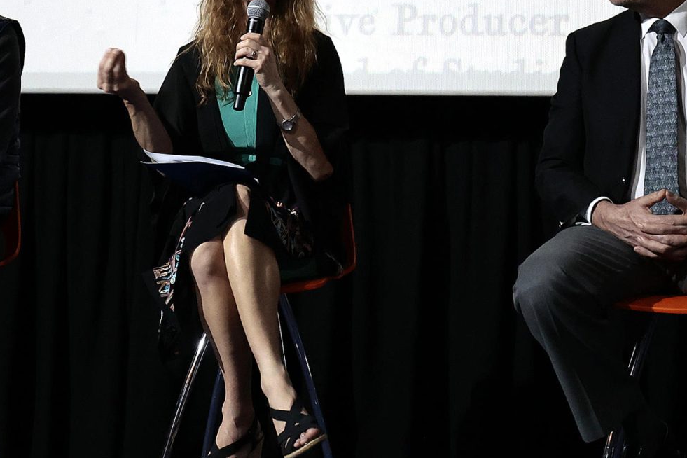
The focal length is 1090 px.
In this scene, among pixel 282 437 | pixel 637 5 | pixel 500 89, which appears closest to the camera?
pixel 282 437

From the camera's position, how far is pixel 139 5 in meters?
2.96

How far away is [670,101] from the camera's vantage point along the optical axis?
223cm

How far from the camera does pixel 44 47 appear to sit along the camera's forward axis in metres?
3.00

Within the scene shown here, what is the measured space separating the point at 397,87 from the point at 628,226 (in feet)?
2.95

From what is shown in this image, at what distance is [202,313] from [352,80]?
93 cm

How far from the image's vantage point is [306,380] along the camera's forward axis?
7.25 ft

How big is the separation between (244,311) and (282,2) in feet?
2.43

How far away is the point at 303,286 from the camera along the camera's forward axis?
221cm

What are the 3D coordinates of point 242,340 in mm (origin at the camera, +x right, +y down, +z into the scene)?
(-197, 218, 2124)

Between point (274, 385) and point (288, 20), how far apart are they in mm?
816

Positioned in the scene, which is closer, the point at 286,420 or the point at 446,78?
the point at 286,420

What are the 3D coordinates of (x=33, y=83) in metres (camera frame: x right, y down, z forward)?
(-0.86, -0.40, 2.98)

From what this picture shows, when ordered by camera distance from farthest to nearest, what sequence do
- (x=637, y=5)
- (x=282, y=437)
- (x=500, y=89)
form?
1. (x=500, y=89)
2. (x=637, y=5)
3. (x=282, y=437)

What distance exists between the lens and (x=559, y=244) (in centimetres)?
211

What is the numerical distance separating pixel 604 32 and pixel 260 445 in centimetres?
113

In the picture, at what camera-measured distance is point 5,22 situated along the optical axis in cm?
237

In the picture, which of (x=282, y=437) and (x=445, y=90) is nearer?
(x=282, y=437)

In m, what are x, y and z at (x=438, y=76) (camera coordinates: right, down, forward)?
(0.24, -0.39, 2.78)

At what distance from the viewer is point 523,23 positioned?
9.02 feet

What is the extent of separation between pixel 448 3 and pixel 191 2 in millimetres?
702

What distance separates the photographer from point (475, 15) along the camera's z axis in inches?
109

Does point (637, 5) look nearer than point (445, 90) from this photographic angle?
Yes
